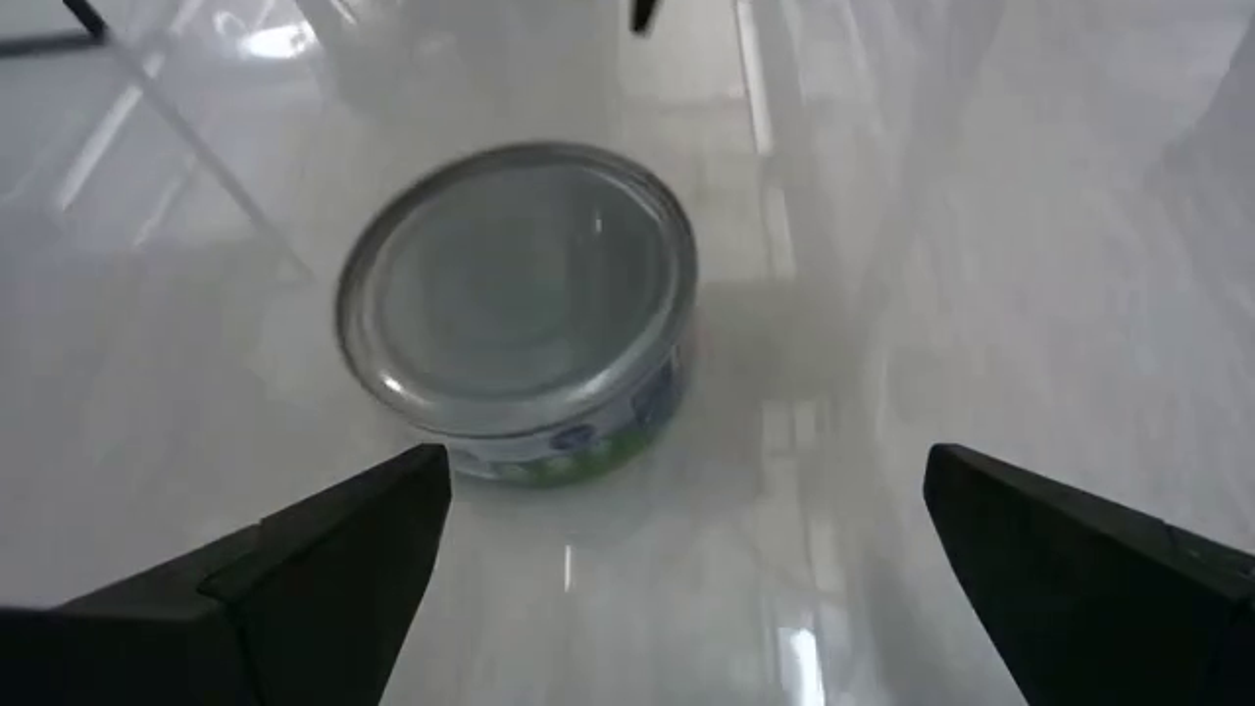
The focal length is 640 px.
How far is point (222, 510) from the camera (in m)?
0.159
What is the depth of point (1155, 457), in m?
0.143
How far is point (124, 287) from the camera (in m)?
0.203
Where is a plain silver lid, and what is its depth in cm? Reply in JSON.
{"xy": [520, 281], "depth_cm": 14.4}
